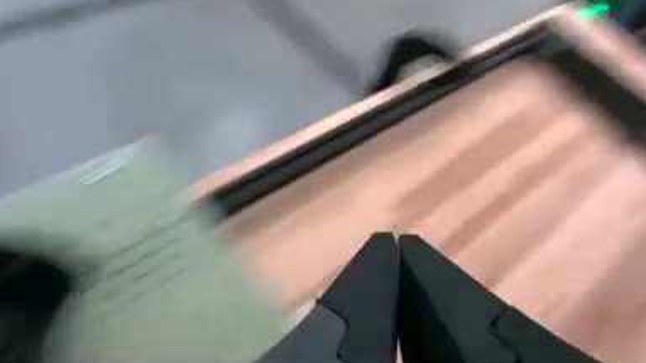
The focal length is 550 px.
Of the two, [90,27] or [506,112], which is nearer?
[506,112]

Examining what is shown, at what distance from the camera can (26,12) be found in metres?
1.758

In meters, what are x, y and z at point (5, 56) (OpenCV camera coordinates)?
(-0.925, -0.367, 1.637)

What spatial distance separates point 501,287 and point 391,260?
41.7cm

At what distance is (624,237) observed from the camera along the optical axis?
1.759 ft

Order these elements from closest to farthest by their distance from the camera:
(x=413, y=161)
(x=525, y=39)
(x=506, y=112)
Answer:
(x=413, y=161) → (x=506, y=112) → (x=525, y=39)

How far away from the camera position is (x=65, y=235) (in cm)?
26.0

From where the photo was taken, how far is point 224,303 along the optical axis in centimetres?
25.5

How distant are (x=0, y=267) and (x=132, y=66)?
1.605 m

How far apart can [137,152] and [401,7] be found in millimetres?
2076

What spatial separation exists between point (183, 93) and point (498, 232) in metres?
1.353

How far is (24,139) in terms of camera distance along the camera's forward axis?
1479 mm

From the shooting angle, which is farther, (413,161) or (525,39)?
(525,39)

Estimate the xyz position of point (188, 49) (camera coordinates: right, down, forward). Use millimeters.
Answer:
(-437, -433, 1810)

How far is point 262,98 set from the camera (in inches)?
68.67

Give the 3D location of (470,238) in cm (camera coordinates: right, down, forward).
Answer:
(13.6, 5.3, 49.7)

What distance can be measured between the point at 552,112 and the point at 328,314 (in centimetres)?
63.0

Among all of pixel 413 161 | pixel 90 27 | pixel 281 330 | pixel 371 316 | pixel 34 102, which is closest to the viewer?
pixel 371 316

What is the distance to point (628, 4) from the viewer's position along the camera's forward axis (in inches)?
65.94

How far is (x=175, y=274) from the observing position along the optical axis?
25.9 centimetres

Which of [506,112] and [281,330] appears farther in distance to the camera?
[506,112]

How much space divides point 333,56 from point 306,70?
135 mm

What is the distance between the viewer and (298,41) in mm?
1947
